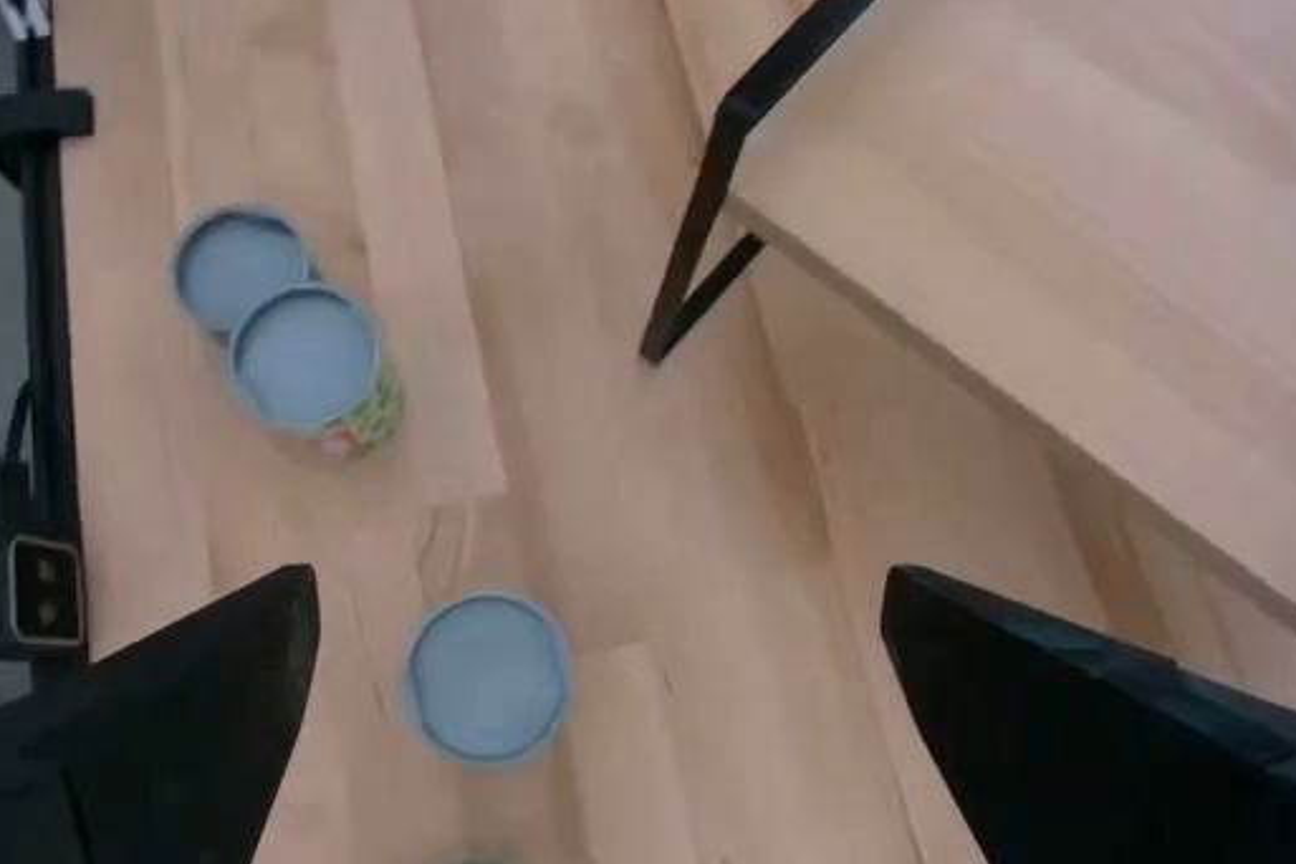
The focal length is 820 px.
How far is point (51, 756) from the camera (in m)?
0.059
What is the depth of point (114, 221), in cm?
42.0
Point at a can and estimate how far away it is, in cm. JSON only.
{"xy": [317, 385], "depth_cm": 34.3}
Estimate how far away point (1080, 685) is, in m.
0.074
